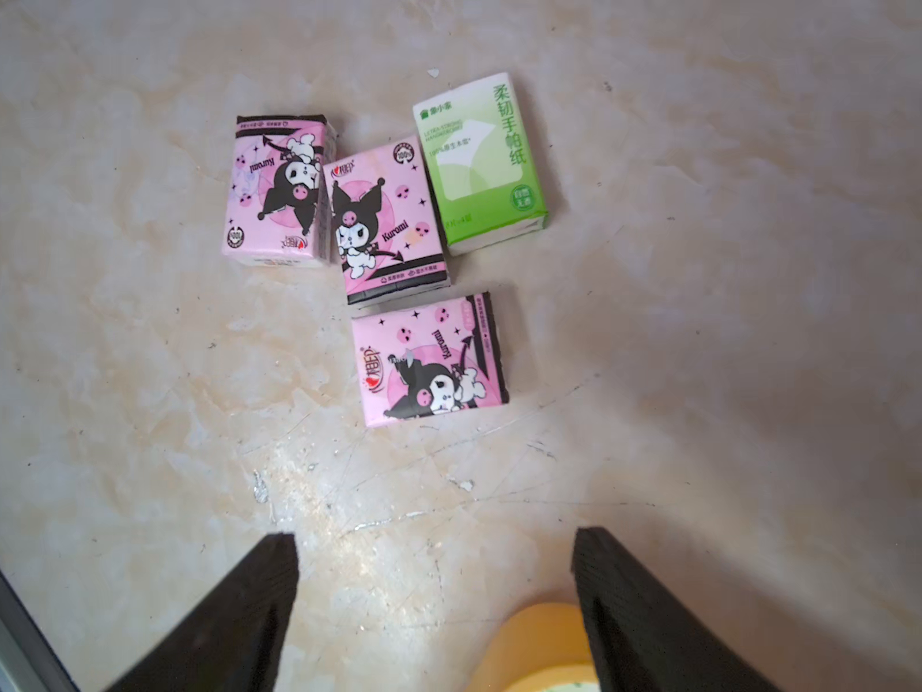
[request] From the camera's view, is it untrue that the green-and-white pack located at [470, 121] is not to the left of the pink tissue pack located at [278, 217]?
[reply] no
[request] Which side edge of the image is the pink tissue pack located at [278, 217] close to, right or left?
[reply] left
